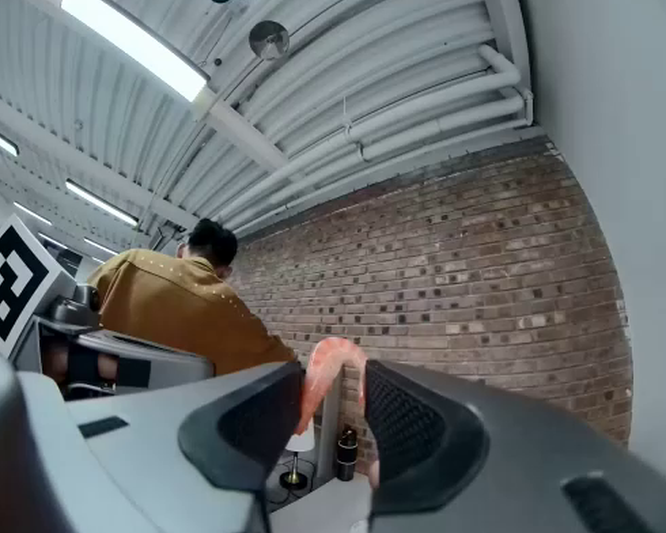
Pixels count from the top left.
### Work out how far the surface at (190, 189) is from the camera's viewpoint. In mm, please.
2095

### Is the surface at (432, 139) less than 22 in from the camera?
No.

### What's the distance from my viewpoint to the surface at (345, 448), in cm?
75.7

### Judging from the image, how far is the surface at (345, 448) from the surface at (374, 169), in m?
1.555

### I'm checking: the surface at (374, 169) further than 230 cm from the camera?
No.

